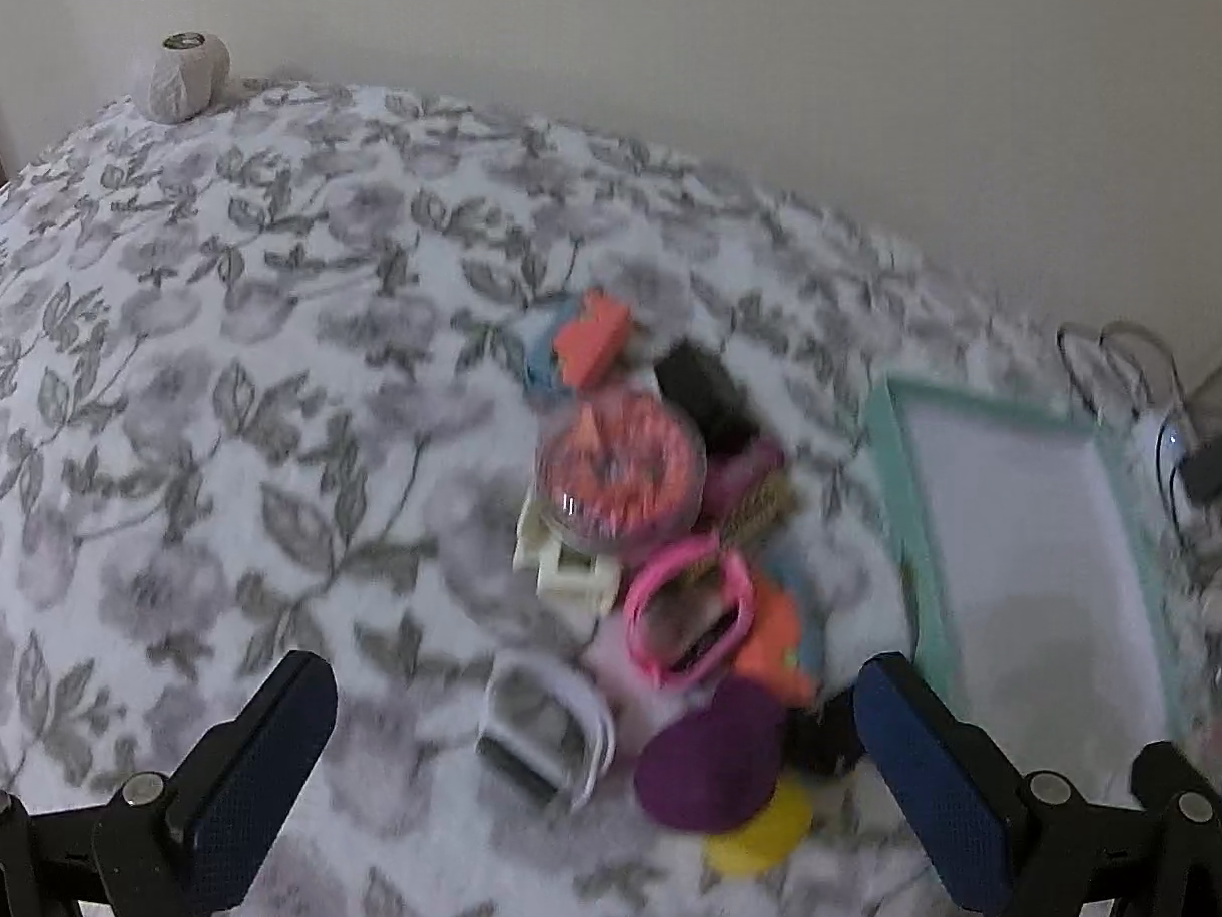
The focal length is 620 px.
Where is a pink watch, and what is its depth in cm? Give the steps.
Location: (707, 653)
Edge pixels: (639, 671), (736, 551)
Size in the image = √((736 - 639)² + (671 - 551)²) = 154 px
Real size ≈ 6.4 cm
Depth = focal length · real size / size in the image = 620 · 6.4 / 154 = 25.8 cm
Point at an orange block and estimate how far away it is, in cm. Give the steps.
Location: (591, 342)
Edge pixels: (566, 322), (615, 359)
Size in the image = √((615 - 566)² + (359 - 322)²) = 61 px
Real size ≈ 3.4 cm
Depth = focal length · real size / size in the image = 620 · 3.4 / 61 = 34.6 cm
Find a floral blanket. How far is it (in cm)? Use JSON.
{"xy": [195, 414], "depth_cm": 29.1}
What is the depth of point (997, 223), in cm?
46.4
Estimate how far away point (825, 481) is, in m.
0.33
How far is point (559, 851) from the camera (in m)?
0.22
